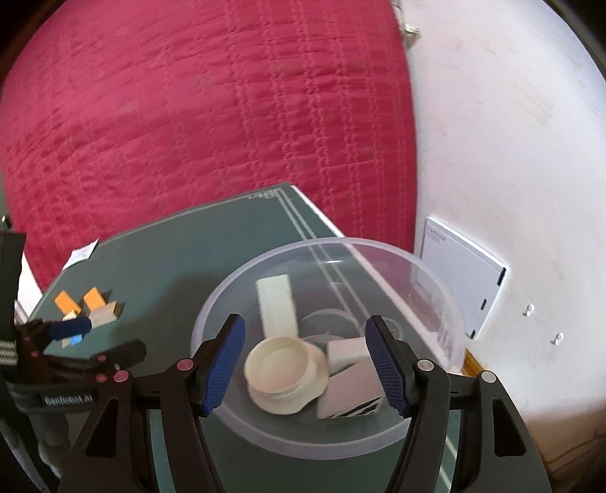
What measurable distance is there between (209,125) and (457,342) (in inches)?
27.42

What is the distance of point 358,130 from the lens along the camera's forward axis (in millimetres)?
654

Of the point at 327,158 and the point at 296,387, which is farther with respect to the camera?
the point at 327,158

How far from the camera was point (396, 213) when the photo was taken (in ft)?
2.748

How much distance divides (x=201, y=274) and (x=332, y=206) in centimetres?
53.0

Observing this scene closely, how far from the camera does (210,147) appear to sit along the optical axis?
0.572 meters

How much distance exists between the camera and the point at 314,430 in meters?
0.129

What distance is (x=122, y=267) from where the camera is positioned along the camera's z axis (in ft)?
1.226

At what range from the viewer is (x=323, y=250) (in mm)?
277

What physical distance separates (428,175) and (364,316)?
2.524 feet

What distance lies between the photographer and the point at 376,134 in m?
0.673

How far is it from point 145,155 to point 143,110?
14.1 centimetres

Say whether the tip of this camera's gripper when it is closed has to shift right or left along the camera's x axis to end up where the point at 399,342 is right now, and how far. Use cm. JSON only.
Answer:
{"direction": "right", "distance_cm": 3.9}

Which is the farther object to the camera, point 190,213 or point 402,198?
point 402,198

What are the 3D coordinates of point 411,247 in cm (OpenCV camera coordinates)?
(47.4, -4.1, 95.4)

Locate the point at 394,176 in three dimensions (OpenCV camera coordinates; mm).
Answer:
(328, -289, 761)

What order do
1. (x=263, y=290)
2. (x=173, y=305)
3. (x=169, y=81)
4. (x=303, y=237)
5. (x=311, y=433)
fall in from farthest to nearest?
(x=169, y=81), (x=303, y=237), (x=173, y=305), (x=263, y=290), (x=311, y=433)

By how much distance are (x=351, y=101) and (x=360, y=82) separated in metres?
0.079

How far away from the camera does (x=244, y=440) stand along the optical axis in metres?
0.126

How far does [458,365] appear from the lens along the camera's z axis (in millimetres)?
119

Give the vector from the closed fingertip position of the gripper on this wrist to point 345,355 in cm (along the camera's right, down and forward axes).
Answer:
(2.8, 3.1, 2.0)

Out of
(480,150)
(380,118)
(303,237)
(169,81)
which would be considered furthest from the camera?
(380,118)

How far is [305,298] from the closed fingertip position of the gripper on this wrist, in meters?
0.116

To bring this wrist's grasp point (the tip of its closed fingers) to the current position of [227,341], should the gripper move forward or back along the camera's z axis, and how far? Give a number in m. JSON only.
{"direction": "back", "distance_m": 0.038}

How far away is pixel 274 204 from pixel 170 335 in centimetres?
35.7

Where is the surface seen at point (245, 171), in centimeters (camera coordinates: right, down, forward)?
(-16.6, -24.9, 63.4)

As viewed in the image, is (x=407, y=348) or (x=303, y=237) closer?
(x=407, y=348)
